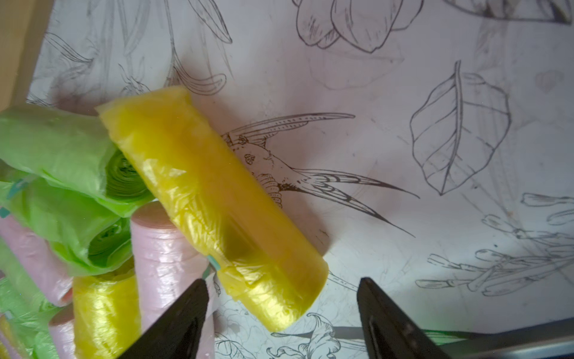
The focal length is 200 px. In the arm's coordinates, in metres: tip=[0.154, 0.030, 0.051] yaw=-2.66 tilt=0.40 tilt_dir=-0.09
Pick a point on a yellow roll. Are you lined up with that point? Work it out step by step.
Yellow roll: at (273, 271)
Going straight down, the gripper lands at: (289, 276)
Offset right in the image ≈ -0.008 m
Offset up in the image ≈ 0.003 m
Image right, in the arm's axes = (cos(yaw), sin(yaw)) = (cos(-2.66), sin(-2.66)) = (-0.886, -0.463)
Image up, in the arm's axes = (-sin(yaw), cos(yaw)) = (0.463, -0.886)
Move = offset right × image right + offset up × image up = -0.008 × (-0.886, -0.463) + 0.003 × (0.463, -0.886) = (0.008, 0.001) m
Goal = tip + move = (0.154, 0.030) + (0.008, 0.001) = (0.162, 0.031) m
Distance to move = √(0.008² + 0.001²) = 0.008 m
Lined up (within 0.02 m)? 0.008 < 0.02, so yes
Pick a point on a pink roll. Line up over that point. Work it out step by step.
Pink roll: at (44, 268)
Going straight down, the gripper lands at: (289, 276)
Offset right in the image ≈ -0.243 m
Offset up in the image ≈ -0.056 m, after correcting for the viewing angle (in raw pixels, the point is above the landing spot)
Image right, in the arm's axes = (cos(yaw), sin(yaw)) = (cos(-2.66), sin(-2.66)) = (-0.886, -0.463)
Image up, in the arm's axes = (-sin(yaw), cos(yaw)) = (0.463, -0.886)
Move = offset right × image right + offset up × image up = -0.243 × (-0.886, -0.463) + (-0.056) × (0.463, -0.886) = (0.189, 0.162) m
Goal = tip + move = (0.154, 0.030) + (0.189, 0.162) = (0.343, 0.192) m
Distance to move = √(0.189² + 0.162²) = 0.249 m
Lined up before moving (within 0.02 m)? 0.249 ≥ 0.02, so no
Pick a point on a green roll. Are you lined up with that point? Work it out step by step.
Green roll: at (56, 145)
Going straight down, the gripper lands at: (289, 276)
Offset right in the image ≈ -0.160 m
Offset up in the image ≈ 0.058 m
Image right, in the arm's axes = (cos(yaw), sin(yaw)) = (cos(-2.66), sin(-2.66)) = (-0.886, -0.463)
Image up, in the arm's axes = (-sin(yaw), cos(yaw)) = (0.463, -0.886)
Move = offset right × image right + offset up × image up = -0.160 × (-0.886, -0.463) + 0.058 × (0.463, -0.886) = (0.169, 0.023) m
Goal = tip + move = (0.154, 0.030) + (0.169, 0.023) = (0.323, 0.053) m
Distance to move = √(0.169² + 0.023²) = 0.171 m
Lined up (within 0.02 m)? 0.171 ≥ 0.02, so no
